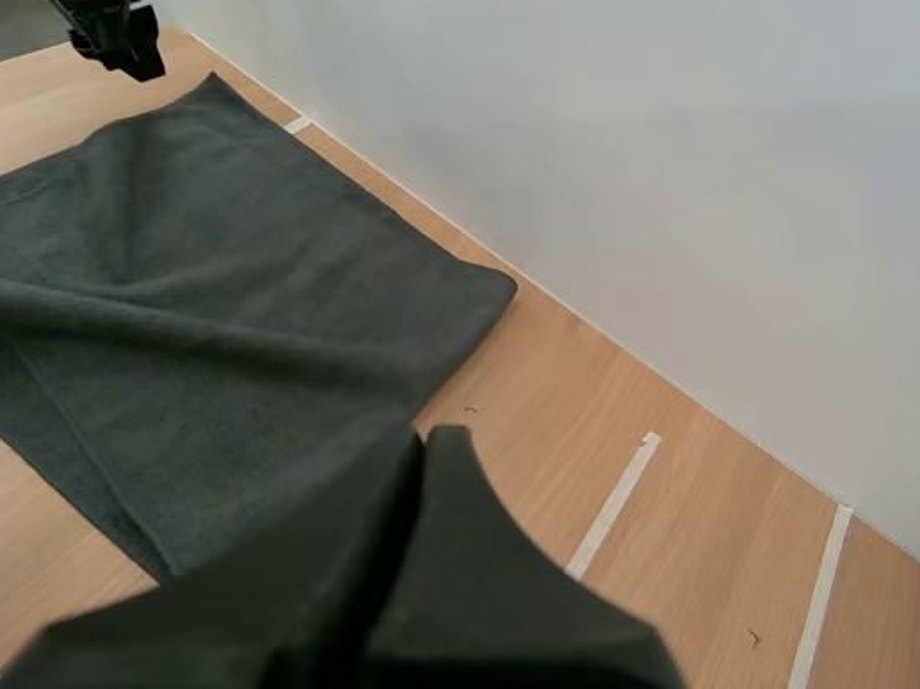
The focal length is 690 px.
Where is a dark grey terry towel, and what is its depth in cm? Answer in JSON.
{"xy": [184, 314], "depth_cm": 50.5}
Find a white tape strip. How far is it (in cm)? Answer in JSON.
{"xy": [621, 492], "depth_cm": 52.4}
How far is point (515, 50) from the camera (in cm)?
51.8
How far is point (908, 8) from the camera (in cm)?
36.3
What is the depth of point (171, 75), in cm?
68.0
